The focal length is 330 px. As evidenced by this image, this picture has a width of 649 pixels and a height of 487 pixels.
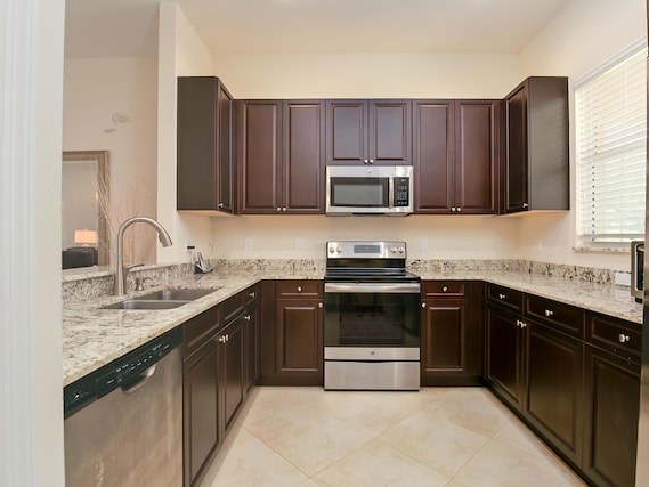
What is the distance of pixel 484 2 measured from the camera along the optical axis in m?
2.48

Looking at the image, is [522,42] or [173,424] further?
[522,42]

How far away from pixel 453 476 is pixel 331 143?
2513 millimetres

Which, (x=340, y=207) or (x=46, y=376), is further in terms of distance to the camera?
(x=340, y=207)

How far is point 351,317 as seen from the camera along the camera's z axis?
265 cm

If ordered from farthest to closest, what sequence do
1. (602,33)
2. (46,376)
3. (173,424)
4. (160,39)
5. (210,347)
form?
(160,39)
(602,33)
(210,347)
(173,424)
(46,376)

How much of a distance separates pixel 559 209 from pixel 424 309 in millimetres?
1292

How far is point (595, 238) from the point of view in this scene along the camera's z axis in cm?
223

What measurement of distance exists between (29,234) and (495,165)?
3115mm

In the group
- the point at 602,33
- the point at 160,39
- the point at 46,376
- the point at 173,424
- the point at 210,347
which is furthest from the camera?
the point at 160,39

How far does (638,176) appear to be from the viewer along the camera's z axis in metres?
1.91

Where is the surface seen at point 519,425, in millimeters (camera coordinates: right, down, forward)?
(1274, 1189, 2104)

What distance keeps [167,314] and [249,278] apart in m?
1.17

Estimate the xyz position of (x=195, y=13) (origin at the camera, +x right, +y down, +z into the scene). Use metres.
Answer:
(-1.02, -1.84, 2.68)

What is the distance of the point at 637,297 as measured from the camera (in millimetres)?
1425

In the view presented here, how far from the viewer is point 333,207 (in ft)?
9.47

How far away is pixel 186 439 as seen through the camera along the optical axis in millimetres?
1418

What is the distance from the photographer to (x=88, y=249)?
338 cm

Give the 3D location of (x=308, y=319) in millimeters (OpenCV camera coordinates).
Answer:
(-126, 622, 2692)

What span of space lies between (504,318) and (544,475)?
0.94m

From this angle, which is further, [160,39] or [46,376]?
[160,39]

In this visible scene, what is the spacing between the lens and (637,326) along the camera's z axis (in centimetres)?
126

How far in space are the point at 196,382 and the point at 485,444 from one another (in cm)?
169
